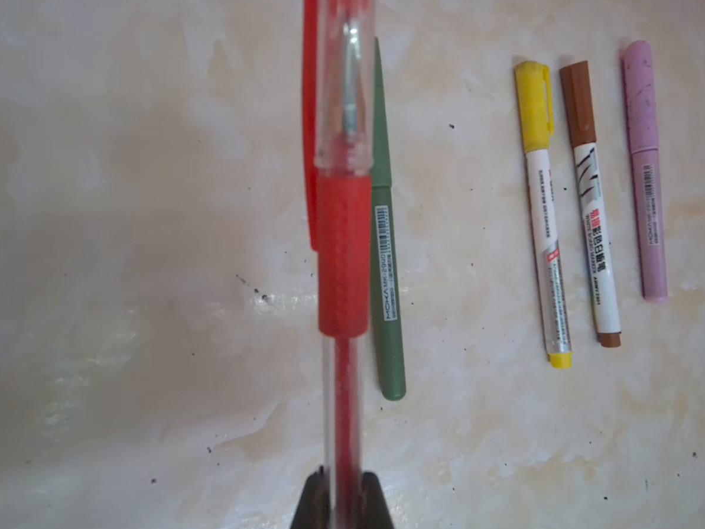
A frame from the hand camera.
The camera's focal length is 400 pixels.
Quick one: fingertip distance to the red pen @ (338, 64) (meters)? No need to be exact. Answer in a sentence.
I'd put it at 0.09 m.

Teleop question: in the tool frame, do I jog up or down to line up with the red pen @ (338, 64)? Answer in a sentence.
Go up.

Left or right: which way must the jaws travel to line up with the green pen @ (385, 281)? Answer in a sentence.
I'm going with right.

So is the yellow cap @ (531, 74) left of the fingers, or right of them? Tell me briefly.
Right for the yellow cap @ (531, 74).

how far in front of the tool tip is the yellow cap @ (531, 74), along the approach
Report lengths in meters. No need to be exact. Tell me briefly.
Roughly 0.15 m.

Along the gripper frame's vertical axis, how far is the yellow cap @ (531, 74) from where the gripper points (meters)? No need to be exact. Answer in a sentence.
Jog 0.08 m up.

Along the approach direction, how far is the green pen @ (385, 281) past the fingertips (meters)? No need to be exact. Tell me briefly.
Around 0.08 m forward.

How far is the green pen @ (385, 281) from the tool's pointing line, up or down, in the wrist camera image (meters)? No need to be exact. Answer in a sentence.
Shift 0.01 m up to line up.

